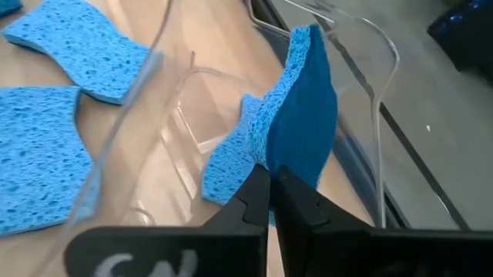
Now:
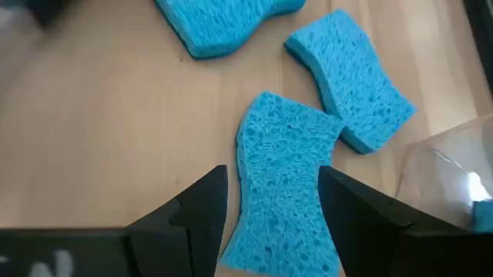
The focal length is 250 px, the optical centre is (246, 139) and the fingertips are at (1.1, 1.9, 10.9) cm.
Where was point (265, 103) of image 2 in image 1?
out of view
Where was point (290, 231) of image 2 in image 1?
[35, 189]
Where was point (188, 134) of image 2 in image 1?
out of view
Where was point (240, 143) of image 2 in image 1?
out of view
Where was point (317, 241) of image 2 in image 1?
[66, 187]
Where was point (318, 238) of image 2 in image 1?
[67, 184]
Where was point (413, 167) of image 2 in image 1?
[181, 87]
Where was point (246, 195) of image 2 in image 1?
out of view
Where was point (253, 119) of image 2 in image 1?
out of view
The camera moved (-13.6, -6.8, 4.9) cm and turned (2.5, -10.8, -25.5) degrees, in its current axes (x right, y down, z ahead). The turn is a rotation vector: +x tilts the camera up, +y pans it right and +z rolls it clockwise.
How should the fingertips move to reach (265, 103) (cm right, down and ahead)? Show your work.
Same point in image 1: out of view, so can't triangulate
Depth by eye ≈ 16.0 cm
Right of the camera = (x - centre x) · depth / focal length = (265 - 246) · 16.0 / 250 = 1.2 cm
Down from the camera = (y - centre y) · depth / focal length = (103 - 139) · 16.0 / 250 = -2.3 cm
From the fingertips = (right, down, depth) - fingertips = (1.2, -2.3, 16.0) - (1.1, 1.9, 10.9) = (0.1, -4.2, 5.1) cm
Between the fingers? no
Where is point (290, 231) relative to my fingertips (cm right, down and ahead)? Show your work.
Same point in image 1: (35, 189)
Lens distortion: small
Corrected for the turn = (35, 189) rotated by (-2.5, 10.8, 25.5) degrees = (101, 118)
Parallax in x = 101 - 290 = -189 px
Pixels from centre = 101 - 246 = -145 px
Depth = (focal length · move right - pixels from centre · move ahead) / parallax = (250 · (-13.6) - (-145) · 4.9) / (-189) = (-3400 - (-710.5)) / (-189) = -2689.5 / (-189) = 14.2 cm
Right of the camera = (x - centre x) · depth / focal length = (290 - 246) · 14.2 / 250 = 2.5 cm
Down from the camera = (y - centre y) · depth / focal length = (231 - 139) · 14.2 / 250 = 5.2 cm
From the fingertips = (right, down, depth) - fingertips = (2.5, 5.2, 14.2) - (1.1, 1.9, 10.9) = (1.4, 3.3, 3.3) cm
Between the fingers? no
